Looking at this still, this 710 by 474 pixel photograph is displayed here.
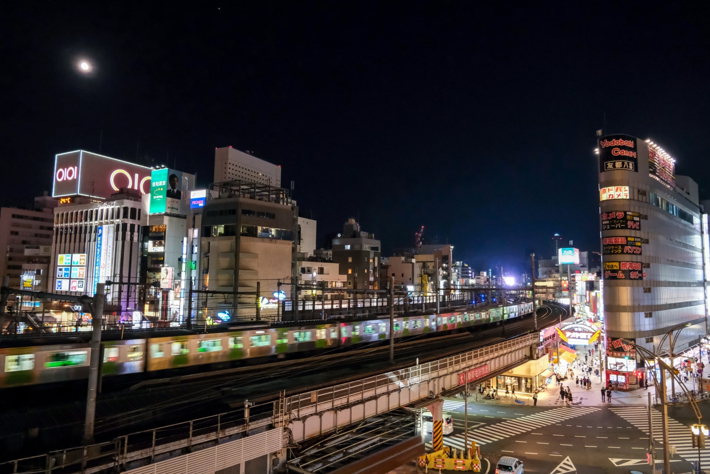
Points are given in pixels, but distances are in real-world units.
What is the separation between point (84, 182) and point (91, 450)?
83.7m

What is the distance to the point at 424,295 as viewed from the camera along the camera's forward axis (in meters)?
48.6

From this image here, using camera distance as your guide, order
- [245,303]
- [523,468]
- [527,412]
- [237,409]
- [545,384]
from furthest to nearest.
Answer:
[245,303] → [545,384] → [527,412] → [523,468] → [237,409]

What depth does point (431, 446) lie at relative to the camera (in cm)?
2027

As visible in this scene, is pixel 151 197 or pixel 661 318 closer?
pixel 661 318

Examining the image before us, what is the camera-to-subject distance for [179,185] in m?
76.6

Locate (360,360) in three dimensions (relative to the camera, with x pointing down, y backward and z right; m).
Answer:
(6.73, -23.14, 0.31)

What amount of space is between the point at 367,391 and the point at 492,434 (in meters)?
15.1

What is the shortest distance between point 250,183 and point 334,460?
4646 cm

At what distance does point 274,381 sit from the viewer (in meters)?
17.0

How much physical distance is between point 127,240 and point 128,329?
140 feet

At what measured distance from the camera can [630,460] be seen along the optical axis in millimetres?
22578

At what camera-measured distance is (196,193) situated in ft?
218

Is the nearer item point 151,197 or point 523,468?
point 523,468

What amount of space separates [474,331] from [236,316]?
23.5m

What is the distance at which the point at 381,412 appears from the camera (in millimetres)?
16672

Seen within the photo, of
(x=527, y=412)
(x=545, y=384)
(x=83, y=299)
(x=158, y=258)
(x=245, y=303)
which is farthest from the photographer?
(x=158, y=258)

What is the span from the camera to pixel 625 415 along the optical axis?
103 feet

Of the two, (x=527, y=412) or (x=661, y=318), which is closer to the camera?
(x=527, y=412)

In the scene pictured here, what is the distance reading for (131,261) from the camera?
66750mm

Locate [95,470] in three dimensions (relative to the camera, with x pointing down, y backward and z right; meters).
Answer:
(5.11, -9.30, -5.66)

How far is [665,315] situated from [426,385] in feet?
134

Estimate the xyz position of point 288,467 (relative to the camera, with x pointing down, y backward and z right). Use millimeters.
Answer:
(7054, -13062, -2026)
